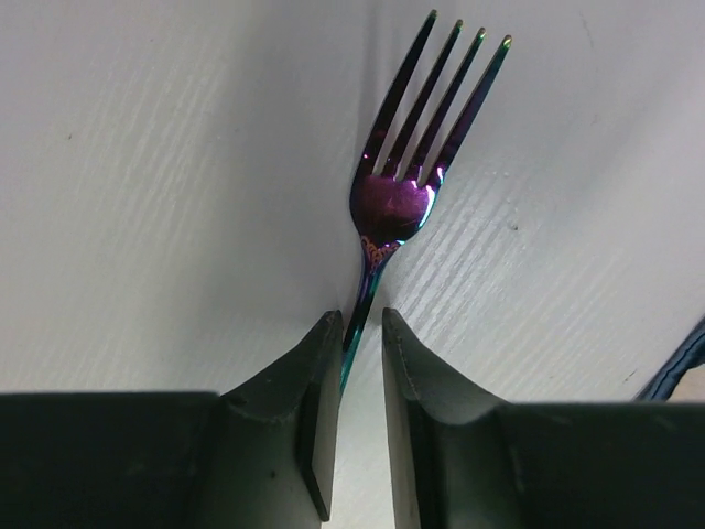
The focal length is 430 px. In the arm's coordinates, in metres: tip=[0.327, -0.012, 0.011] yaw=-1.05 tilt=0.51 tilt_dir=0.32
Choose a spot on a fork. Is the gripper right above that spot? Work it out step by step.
Fork: pixel (390, 201)
Spot straight below the gripper: (360, 320)
Offset right in the picture ≈ 0.009 m
Offset up in the picture ≈ 0.043 m
Picture right, in the arm's axes = (cos(yaw), sin(yaw)) = (cos(-1.05), sin(-1.05)) = (0.498, -0.867)
Picture up, in the arm's axes = (-sin(yaw), cos(yaw)) = (0.867, 0.498)
Move = offset right * picture right + offset up * picture up = 0.009 * (0.498, -0.867) + 0.043 * (0.867, 0.498) = (0.042, 0.014) m
Target = tip + move = (0.327, -0.012) + (0.042, 0.014) = (0.369, 0.002) m
Distance to move = sqrt(0.042^2 + 0.014^2) = 0.044 m
Lined up (within 0.02 m)? 0.044 >= 0.02, so no
